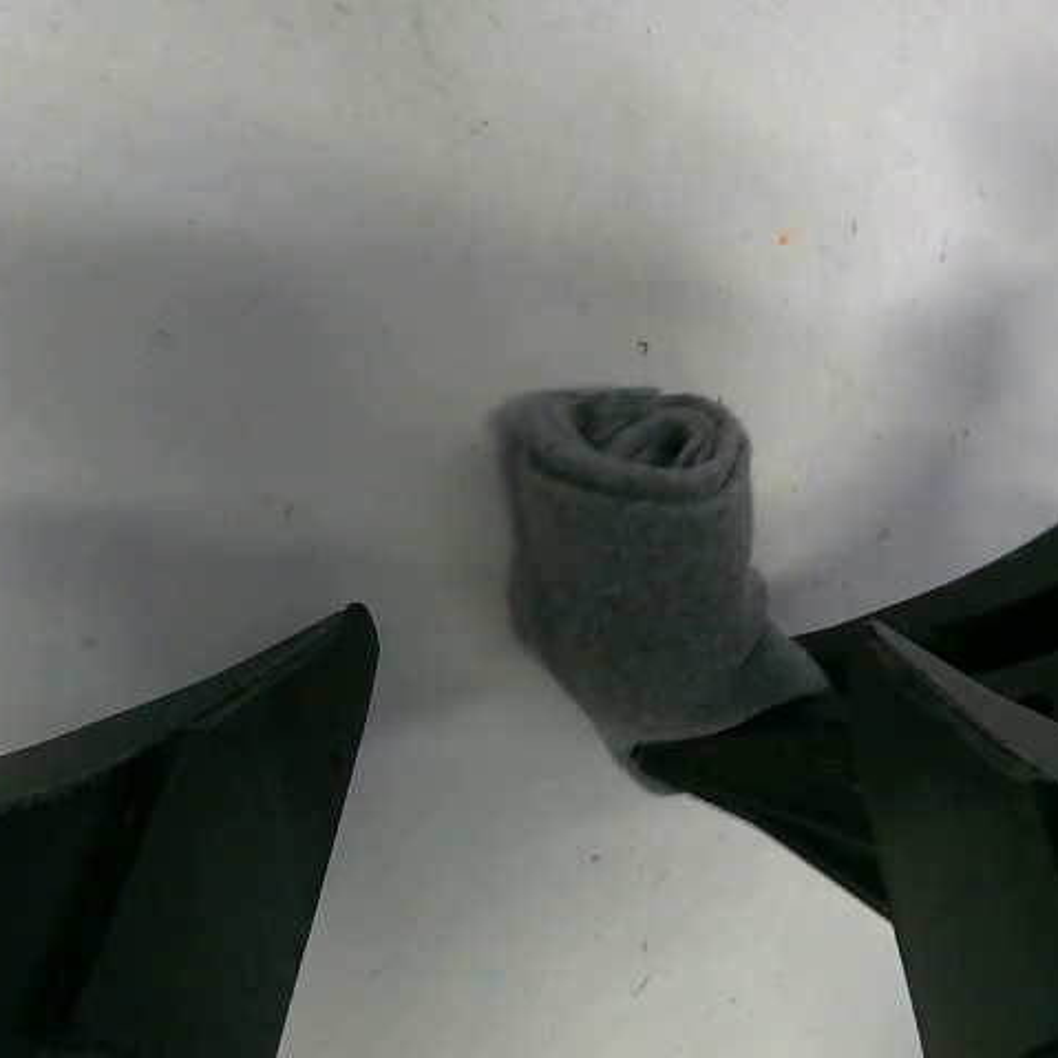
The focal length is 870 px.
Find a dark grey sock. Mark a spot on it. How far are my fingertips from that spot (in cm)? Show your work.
Where the fingertips would meet: pixel (609, 636), depth ≈ 14.9 cm
Dark grey sock: pixel (635, 588), depth ≈ 15.6 cm
Forward = object depth - fingertip depth = 15.6 - 14.9 = 0.7 cm
Right of the fingertips ≈ 0.4 cm
Down from the fingertips ≈ -0.8 cm
Straight-line distance = sqrt(forward^2 + right^2 + down^2) = sqrt(0.7^2 + 0.4^2 + (-0.8)^2) = 1.1 cm
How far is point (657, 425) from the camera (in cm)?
16.8
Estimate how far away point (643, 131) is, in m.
0.162
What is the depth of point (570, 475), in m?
0.153
